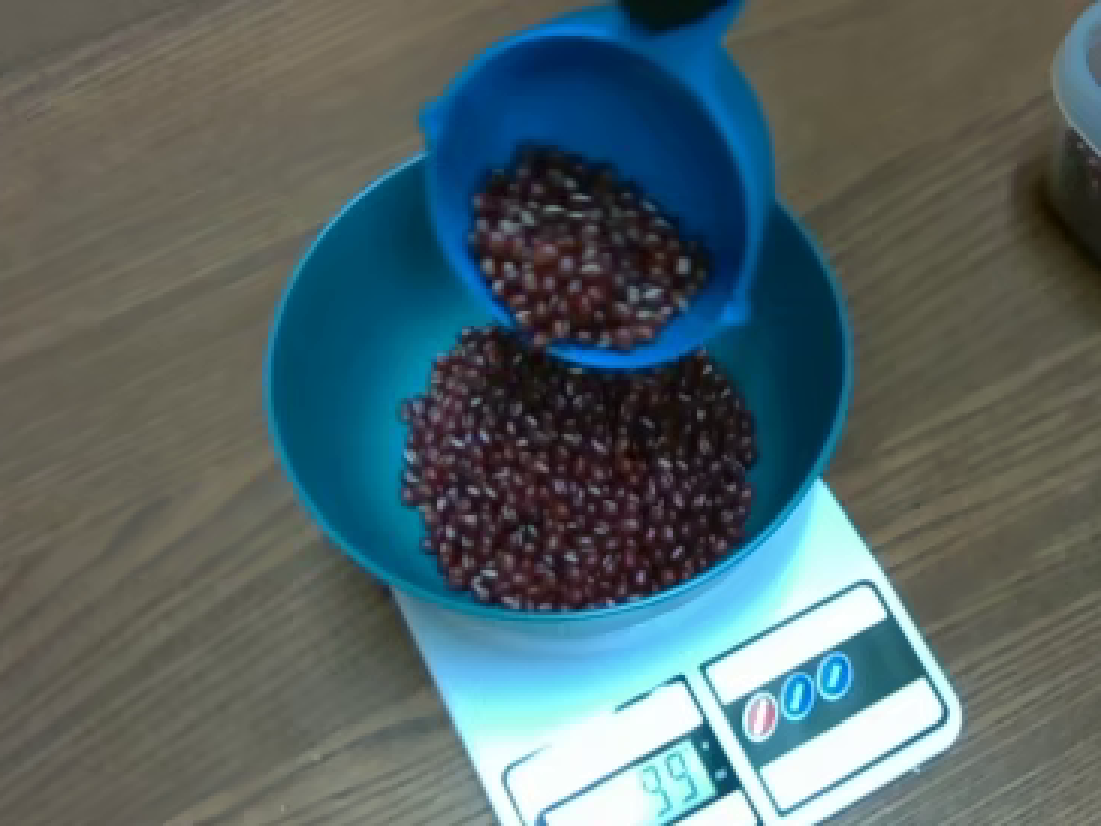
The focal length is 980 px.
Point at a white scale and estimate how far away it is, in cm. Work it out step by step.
Location: (674, 734)
Opposite edges: (480, 780), (885, 578)
Size in the image = sqrt((885 - 480)^2 + (780 - 578)^2) = 453 px
Physical size: about 15.3 cm
Depth = focal length * physical size / size in the image = 980 * 15.3 / 453 = 33.1 cm
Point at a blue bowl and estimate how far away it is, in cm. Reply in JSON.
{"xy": [372, 315], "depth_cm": 32.4}
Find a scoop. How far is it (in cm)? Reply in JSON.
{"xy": [601, 88], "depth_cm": 25.3}
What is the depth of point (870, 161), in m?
0.445
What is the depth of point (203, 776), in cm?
33.6
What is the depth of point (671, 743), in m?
0.323
